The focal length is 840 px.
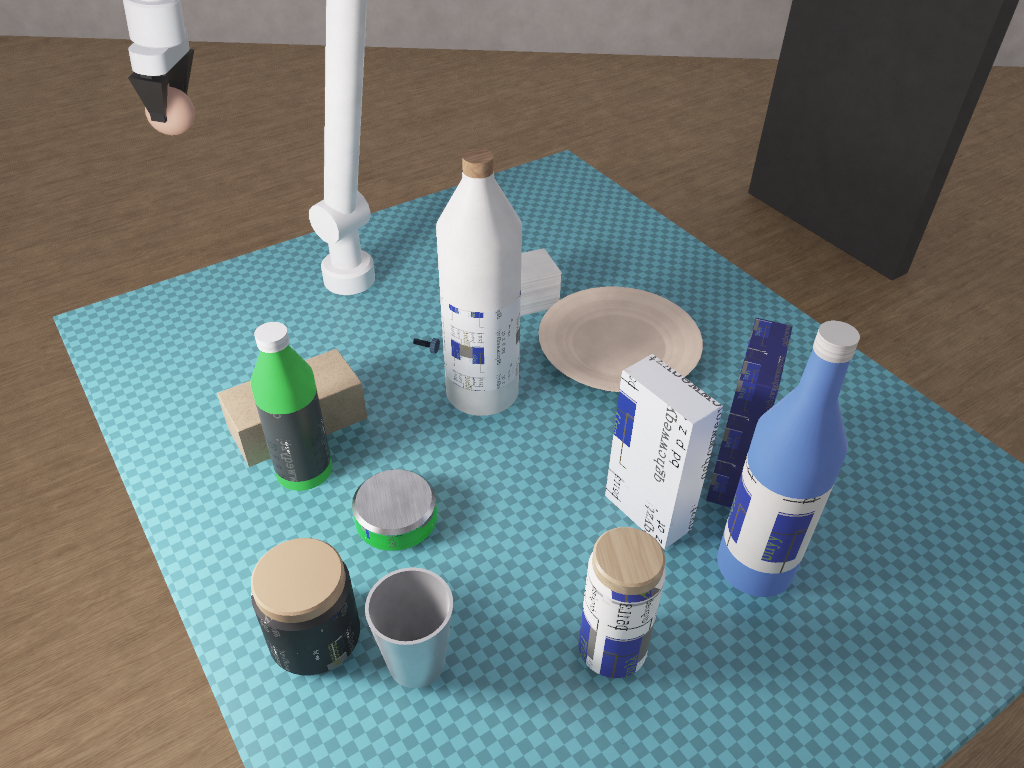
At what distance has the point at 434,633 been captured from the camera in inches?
26.64

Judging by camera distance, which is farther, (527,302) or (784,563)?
(527,302)

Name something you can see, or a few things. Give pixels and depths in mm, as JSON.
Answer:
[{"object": "cup", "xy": [411, 618], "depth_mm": 758}, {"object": "bottle", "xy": [789, 472], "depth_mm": 693}]

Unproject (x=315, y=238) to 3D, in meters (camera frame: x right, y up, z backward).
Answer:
(-0.293, 0.217, -1.252)

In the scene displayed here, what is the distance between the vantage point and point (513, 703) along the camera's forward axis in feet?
2.406

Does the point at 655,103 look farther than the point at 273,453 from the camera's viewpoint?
Yes

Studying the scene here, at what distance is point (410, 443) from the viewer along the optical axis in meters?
0.954

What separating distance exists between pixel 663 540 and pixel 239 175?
223.2cm

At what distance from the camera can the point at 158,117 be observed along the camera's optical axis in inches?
46.26

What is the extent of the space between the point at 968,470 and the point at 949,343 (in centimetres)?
131.8

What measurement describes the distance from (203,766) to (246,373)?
70.3 centimetres

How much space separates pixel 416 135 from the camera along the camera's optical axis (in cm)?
286.3

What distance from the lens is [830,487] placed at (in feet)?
2.349

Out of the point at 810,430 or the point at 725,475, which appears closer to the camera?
the point at 810,430

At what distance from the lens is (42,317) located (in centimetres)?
213.5

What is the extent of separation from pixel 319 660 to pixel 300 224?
192.0 cm

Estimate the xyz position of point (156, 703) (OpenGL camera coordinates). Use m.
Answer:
(-0.594, -0.534, -1.403)

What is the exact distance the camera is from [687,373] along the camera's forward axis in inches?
40.06
